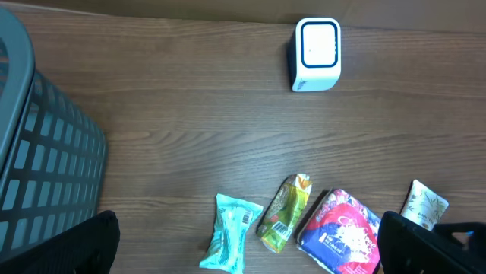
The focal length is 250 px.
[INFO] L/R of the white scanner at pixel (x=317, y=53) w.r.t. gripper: right
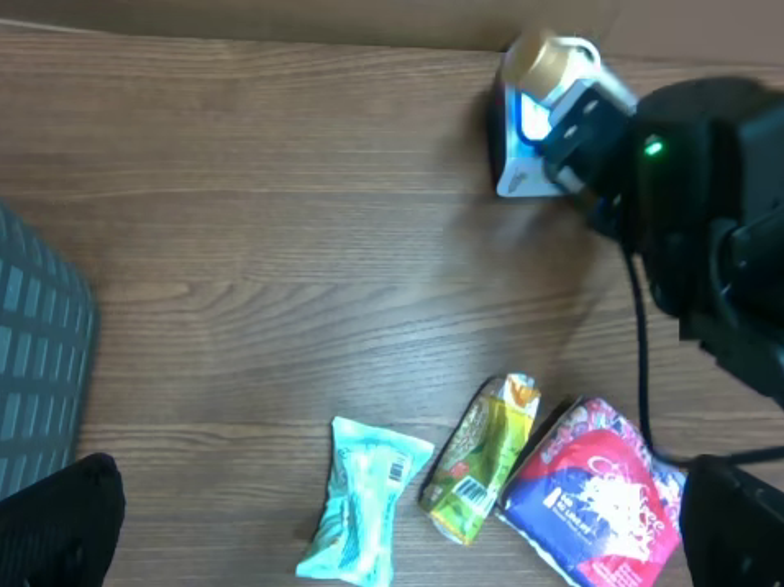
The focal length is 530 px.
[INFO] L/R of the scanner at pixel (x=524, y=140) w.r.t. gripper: right
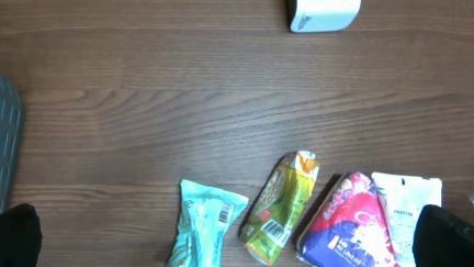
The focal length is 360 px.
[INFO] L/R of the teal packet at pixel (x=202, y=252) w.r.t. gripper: left
